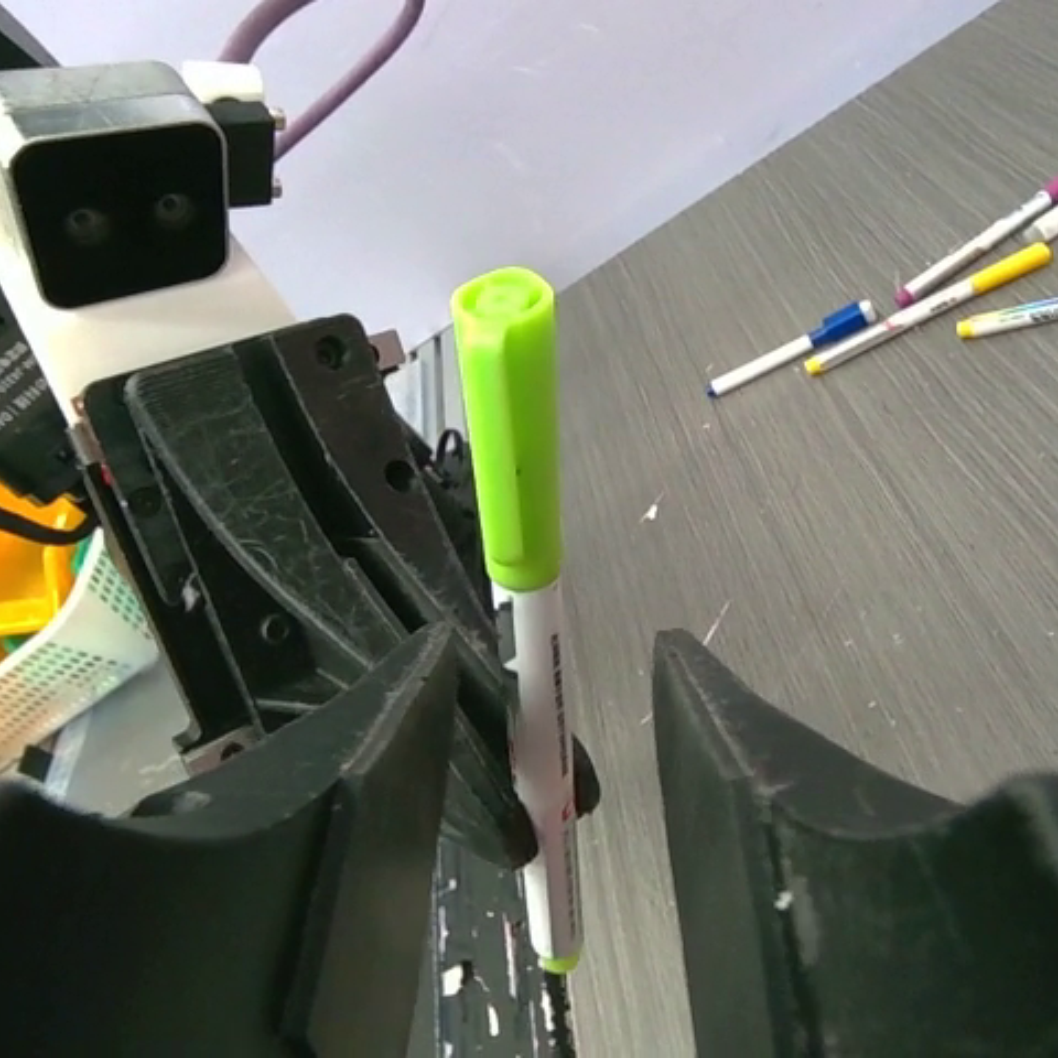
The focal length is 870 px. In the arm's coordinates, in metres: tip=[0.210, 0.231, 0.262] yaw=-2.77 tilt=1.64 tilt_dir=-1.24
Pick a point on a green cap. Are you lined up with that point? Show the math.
Green cap: at (505, 320)
Spot straight below the gripper: (917, 1017)
Offset right in the image ≈ 0.029 m (measured in the arm's xy plane; from this camera angle, the point appears left of the landing spot)
Offset up in the image ≈ -0.005 m (measured in the arm's xy plane; from this camera angle, the point appears above the landing spot)
Image right, in the arm's axes = (cos(yaw), sin(yaw)) = (cos(-2.77), sin(-2.77)) = (-0.932, -0.363)
Image up, in the arm's axes = (-sin(yaw), cos(yaw)) = (0.363, -0.932)
Move = offset right · image right + offset up · image up = 0.029 · (-0.932, -0.363) + (-0.005) · (0.363, -0.932) = (-0.029, -0.006) m
New position = tip + move = (0.210, 0.231) + (-0.029, -0.006) = (0.181, 0.225) m
Length of the move = √((-0.029)² + (-0.006)²) = 0.030 m
Lined up (within 0.02 m)? 0.030 ≥ 0.02, so no
